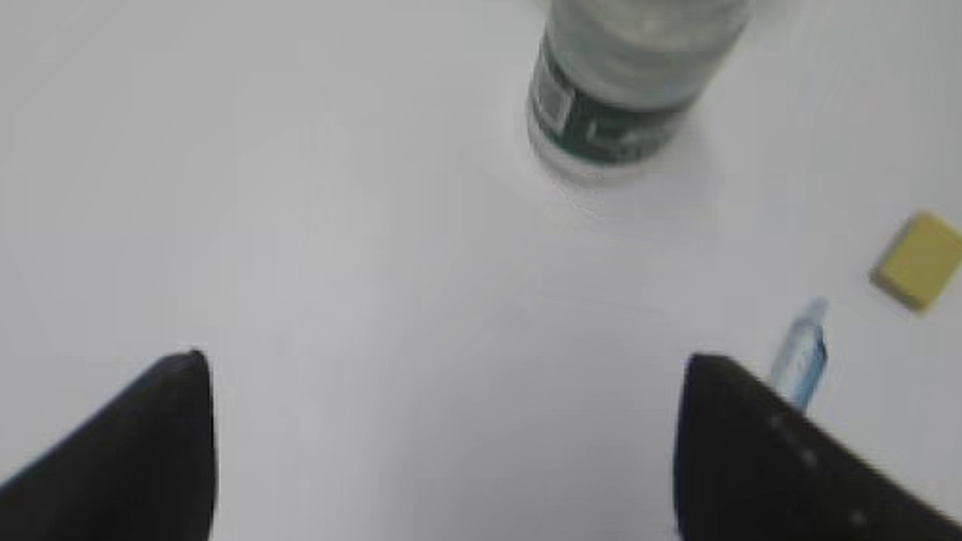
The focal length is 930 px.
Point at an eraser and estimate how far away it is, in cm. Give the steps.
Pixel: (922, 261)
Edge pixels: (894, 298), (947, 224)
Span in the image = sqrt((947 - 894)^2 + (298 - 224)^2) = 91 px
True span ≈ 3.4 cm
Distance = focal length * true span / span in the image = 930 * 3.4 / 91 = 34.7 cm
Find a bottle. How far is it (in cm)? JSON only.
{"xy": [641, 33], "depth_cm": 26.9}
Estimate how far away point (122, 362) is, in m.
0.351
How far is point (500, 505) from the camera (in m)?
0.331
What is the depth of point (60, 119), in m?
0.387
